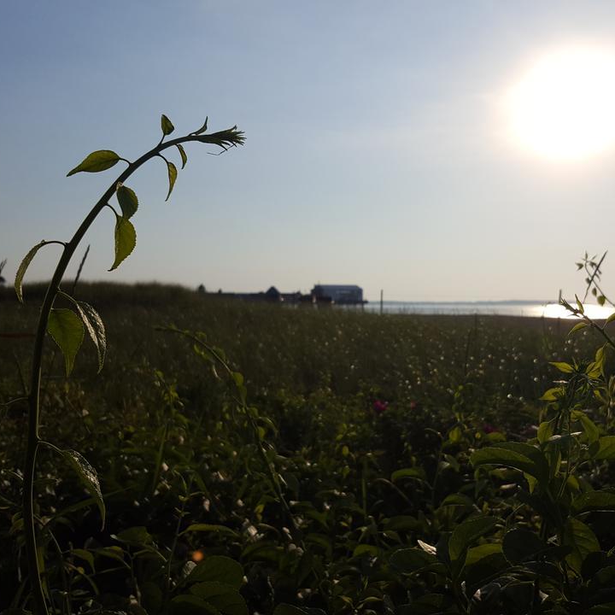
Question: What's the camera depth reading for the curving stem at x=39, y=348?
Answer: Approximately 65.5cm.

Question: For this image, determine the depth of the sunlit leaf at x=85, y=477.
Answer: Around 70.3cm.

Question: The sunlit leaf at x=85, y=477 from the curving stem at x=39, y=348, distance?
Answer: They're about 12.1cm apart.

